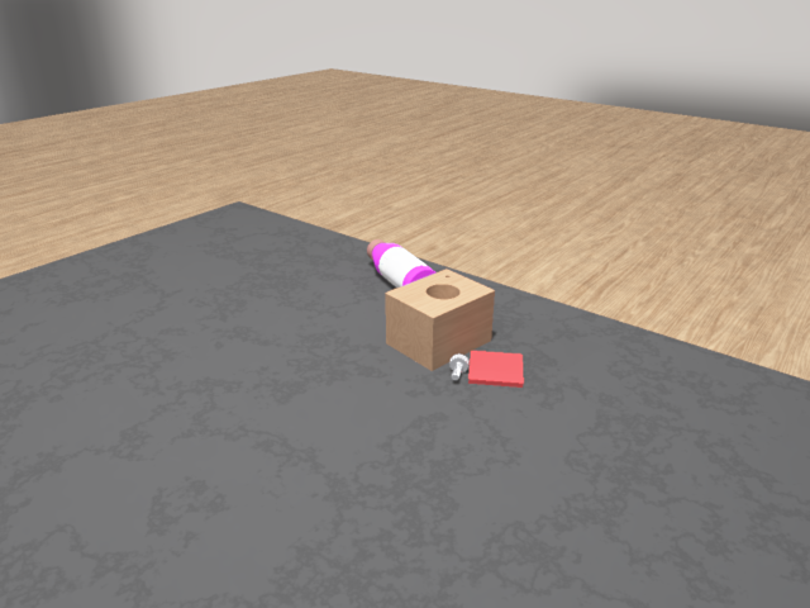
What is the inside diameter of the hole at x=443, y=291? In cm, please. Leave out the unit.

3.7

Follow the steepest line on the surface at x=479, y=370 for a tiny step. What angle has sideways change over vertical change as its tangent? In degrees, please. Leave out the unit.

90

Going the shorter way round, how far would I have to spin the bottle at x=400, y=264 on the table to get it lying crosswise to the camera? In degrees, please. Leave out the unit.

62

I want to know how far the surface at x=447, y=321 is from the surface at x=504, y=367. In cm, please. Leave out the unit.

7.7

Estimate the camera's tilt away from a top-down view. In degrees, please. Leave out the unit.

62

